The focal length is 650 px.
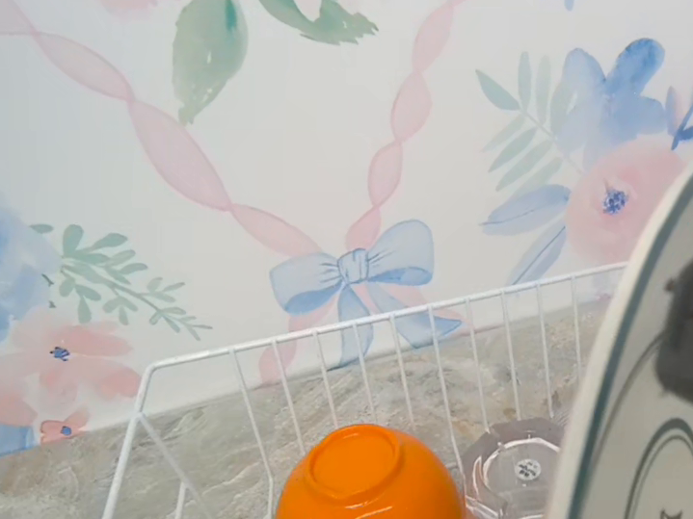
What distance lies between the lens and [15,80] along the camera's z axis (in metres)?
0.519

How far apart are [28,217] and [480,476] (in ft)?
1.307

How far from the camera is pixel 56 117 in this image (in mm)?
530

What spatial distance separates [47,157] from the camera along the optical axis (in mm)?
540

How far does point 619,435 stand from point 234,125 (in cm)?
46.5

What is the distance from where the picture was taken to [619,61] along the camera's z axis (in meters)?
0.539

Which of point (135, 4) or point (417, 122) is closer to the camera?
point (135, 4)

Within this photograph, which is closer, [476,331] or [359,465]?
[359,465]

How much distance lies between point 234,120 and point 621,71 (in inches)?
12.71

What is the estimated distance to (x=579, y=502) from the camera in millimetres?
75

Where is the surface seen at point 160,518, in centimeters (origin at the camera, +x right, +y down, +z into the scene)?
(-12.4, 17.3, 49.2)

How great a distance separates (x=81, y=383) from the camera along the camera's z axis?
61.0 centimetres

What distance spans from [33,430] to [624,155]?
1.842 feet

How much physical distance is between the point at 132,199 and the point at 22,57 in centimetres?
10.5

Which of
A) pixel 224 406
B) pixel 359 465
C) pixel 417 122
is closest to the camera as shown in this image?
pixel 359 465

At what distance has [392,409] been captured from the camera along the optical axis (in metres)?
0.533

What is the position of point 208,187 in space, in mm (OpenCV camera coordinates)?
(-98, -49, 557)

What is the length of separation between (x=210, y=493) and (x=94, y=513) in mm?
80

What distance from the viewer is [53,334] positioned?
592 mm

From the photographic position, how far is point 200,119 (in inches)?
21.13

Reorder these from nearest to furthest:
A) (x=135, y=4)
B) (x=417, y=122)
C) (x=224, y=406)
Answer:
(x=135, y=4) → (x=417, y=122) → (x=224, y=406)

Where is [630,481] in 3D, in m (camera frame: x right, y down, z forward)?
(0.054, 0.040, 0.113)
